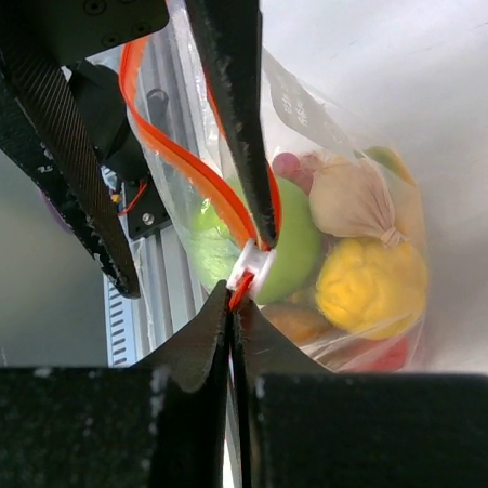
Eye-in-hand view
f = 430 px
[request] How wide does the hand have to open to take the yellow fruit @ 371,286, in centimeters? Number only.
[reply] 6.3
[request] Guess how far the yellow fruit @ 371,286 is from the lens. Measure in centimeters. Number only.
[reply] 23.5
